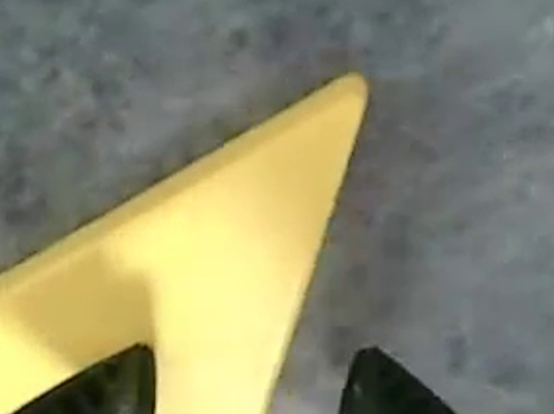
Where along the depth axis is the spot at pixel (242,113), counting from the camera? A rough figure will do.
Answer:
About 10 cm.
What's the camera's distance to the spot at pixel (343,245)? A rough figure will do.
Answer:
About 11 cm.
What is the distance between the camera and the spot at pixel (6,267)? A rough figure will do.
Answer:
About 11 cm.
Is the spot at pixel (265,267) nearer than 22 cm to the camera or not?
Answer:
Yes.
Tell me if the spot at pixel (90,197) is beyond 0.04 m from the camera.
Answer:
Yes.
